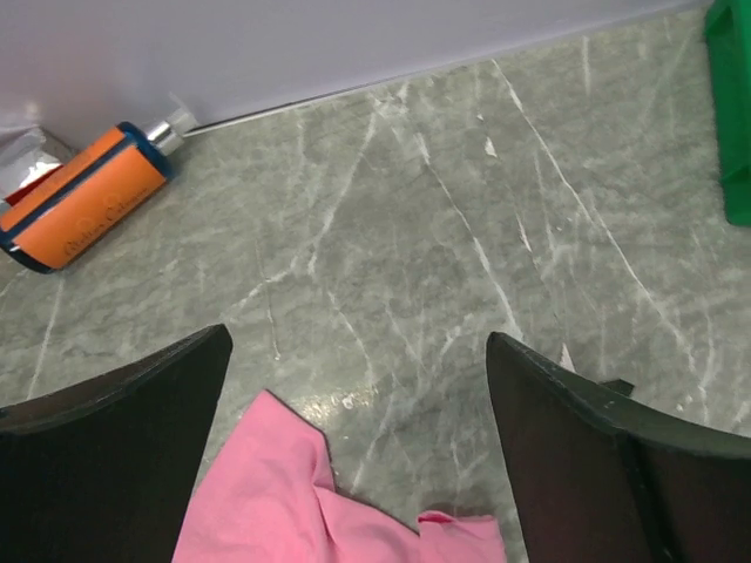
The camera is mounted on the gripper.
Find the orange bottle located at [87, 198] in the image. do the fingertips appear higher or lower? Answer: lower
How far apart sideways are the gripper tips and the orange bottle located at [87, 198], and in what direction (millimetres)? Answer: 225 millimetres left
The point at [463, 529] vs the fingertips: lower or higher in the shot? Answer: lower
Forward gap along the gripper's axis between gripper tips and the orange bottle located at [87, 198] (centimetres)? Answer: 19.9 centimetres
